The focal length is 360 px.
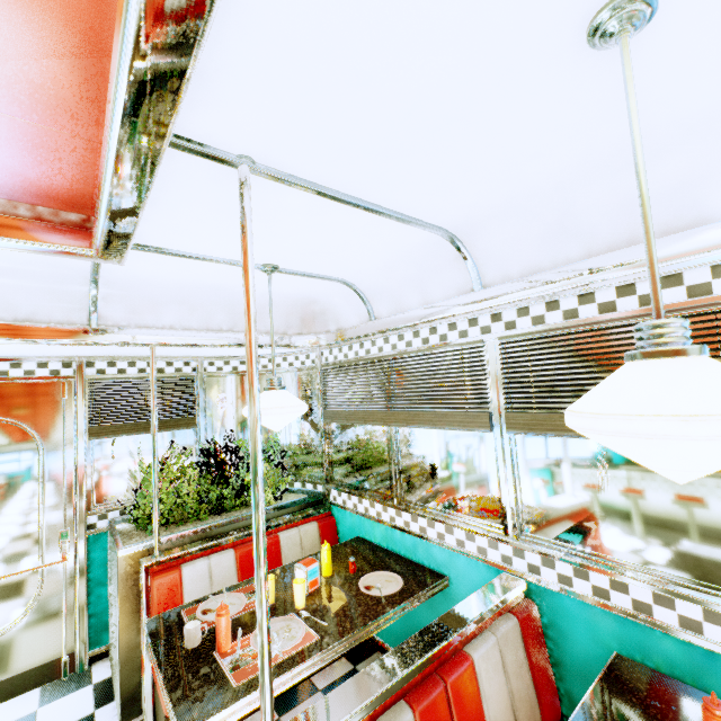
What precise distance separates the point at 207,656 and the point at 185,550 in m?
1.07

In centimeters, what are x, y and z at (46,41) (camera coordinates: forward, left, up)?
(95, 83, 84)

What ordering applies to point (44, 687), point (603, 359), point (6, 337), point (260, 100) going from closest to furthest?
point (260, 100) < point (603, 359) < point (6, 337) < point (44, 687)

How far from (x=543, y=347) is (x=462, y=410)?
70 cm

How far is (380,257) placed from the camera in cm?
240

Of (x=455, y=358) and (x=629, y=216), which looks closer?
(x=629, y=216)

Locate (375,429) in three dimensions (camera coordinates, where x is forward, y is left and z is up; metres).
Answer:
(3.17, -0.13, -0.61)

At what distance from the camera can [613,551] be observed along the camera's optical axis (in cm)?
178

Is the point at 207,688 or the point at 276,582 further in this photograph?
the point at 276,582

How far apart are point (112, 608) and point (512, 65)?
167 inches

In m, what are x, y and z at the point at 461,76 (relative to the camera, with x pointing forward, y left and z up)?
(1.01, -0.28, 0.80)

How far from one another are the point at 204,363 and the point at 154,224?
8.04ft

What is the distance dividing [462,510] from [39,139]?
286cm

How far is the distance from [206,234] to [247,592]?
2.33 metres

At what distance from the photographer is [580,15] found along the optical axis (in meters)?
0.86

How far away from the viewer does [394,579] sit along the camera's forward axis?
98.4 inches

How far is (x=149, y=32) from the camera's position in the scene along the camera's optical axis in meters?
0.74

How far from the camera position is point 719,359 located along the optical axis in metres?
1.49

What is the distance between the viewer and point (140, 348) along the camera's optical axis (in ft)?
10.1

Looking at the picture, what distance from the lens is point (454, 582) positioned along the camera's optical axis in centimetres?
248

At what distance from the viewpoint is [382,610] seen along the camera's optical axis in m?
2.18

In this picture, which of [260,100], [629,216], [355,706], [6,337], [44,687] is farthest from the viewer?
[44,687]

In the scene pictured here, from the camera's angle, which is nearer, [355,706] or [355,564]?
[355,706]
